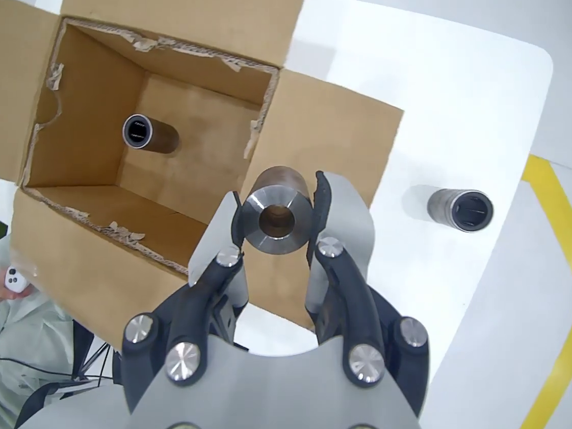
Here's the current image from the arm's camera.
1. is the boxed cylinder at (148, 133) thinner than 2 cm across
No.
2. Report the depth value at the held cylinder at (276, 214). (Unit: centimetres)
12.7 cm.
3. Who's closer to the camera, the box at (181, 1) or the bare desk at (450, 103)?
The box.
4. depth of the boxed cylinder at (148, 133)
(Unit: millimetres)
350 mm.
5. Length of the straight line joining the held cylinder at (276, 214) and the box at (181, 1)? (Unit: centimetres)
25.2 cm.
